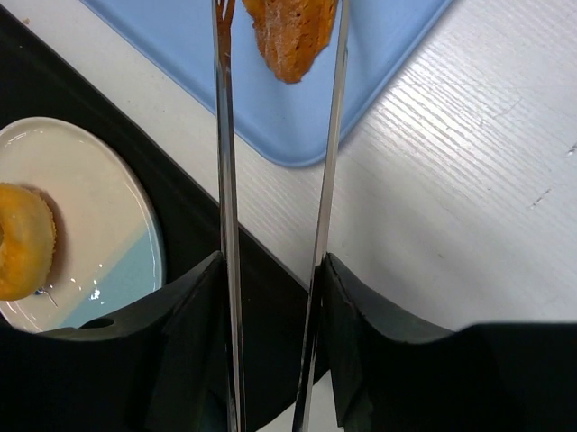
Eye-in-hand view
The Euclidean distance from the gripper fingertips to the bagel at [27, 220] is 213 millimeters.
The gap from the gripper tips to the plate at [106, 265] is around 189 millimeters.
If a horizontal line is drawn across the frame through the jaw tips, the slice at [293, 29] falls above it.
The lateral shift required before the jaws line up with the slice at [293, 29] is 8 millimeters to the right.
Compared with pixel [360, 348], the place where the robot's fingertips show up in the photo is higher.
